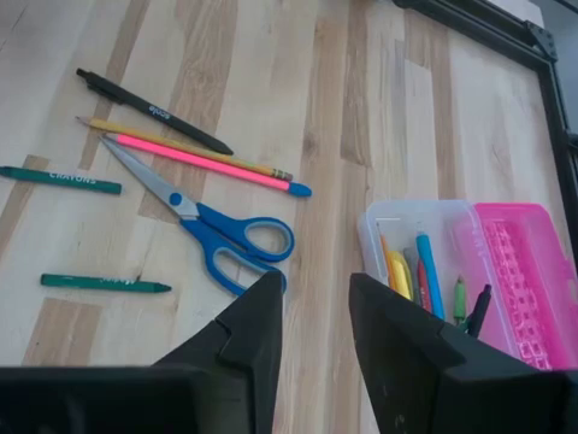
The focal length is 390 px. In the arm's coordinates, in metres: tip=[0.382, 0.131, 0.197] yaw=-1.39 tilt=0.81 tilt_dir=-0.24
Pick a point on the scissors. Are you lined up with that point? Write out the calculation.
Scissors: pixel (219, 230)
Going straight down, the gripper lands at: (184, 337)
Gap right in the image ≈ 0.021 m
Gap up in the image ≈ 0.085 m
Image right, in the arm's axes = (cos(yaw), sin(yaw)) = (cos(-1.39), sin(-1.39)) = (0.180, -0.984)
Image up, in the arm's axes = (-sin(yaw), cos(yaw)) = (0.984, 0.180)
Move = gap right · image right + gap up · image up = 0.021 · (0.180, -0.984) + 0.085 · (0.984, 0.180) = (0.087, -0.005) m
Goal = tip + move = (0.382, 0.131) + (0.087, -0.005) = (0.469, 0.126) m
Length of the move = √(0.087² + (-0.005)²) = 0.087 m
Lined up (within 0.02 m)? 0.087 ≥ 0.02, so no
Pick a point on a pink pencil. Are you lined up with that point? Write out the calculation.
Pink pencil: pixel (296, 188)
Going straight down, the gripper lands at: (184, 337)
Gap right in the image ≈ 0.091 m
Gap up in the image ≈ 0.136 m
Image right, in the arm's axes = (cos(yaw), sin(yaw)) = (cos(-1.39), sin(-1.39)) = (0.180, -0.984)
Image up, in the arm's axes = (-sin(yaw), cos(yaw)) = (0.984, 0.180)
Move = gap right · image right + gap up · image up = 0.091 · (0.180, -0.984) + 0.136 · (0.984, 0.180) = (0.150, -0.065) m
Goal = tip + move = (0.382, 0.131) + (0.150, -0.065) = (0.532, 0.066) m
Length of the move = √(0.150² + (-0.065)²) = 0.163 m
Lined up (within 0.02 m)? 0.163 ≥ 0.02, so no
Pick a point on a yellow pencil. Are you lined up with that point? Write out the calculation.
Yellow pencil: pixel (99, 124)
Going straight down, the gripper lands at: (184, 337)
Gap right in the image ≈ -0.083 m
Gap up in the image ≈ 0.164 m
Image right, in the arm's axes = (cos(yaw), sin(yaw)) = (cos(-1.39), sin(-1.39)) = (0.180, -0.984)
Image up, in the arm's axes = (-sin(yaw), cos(yaw)) = (0.984, 0.180)
Move = gap right · image right + gap up · image up = -0.083 · (0.180, -0.984) + 0.164 · (0.984, 0.180) = (0.146, 0.111) m
Goal = tip + move = (0.382, 0.131) + (0.146, 0.111) = (0.528, 0.242) m
Length of the move = √(0.146² + 0.111²) = 0.183 m
Lined up (within 0.02 m)? 0.183 ≥ 0.02, so no
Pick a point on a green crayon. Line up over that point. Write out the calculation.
Green crayon: pixel (77, 181)
Going straight down, the gripper lands at: (184, 337)
Gap right in the image ≈ -0.091 m
Gap up in the image ≈ 0.110 m
Image right, in the arm's axes = (cos(yaw), sin(yaw)) = (cos(-1.39), sin(-1.39)) = (0.180, -0.984)
Image up, in the arm's axes = (-sin(yaw), cos(yaw)) = (0.984, 0.180)
Move = gap right · image right + gap up · image up = -0.091 · (0.180, -0.984) + 0.110 · (0.984, 0.180) = (0.092, 0.109) m
Goal = tip + move = (0.382, 0.131) + (0.092, 0.109) = (0.474, 0.240) m
Length of the move = √(0.092² + 0.109²) = 0.143 m
Lined up before moving (within 0.02 m)? 0.143 ≥ 0.02, so no
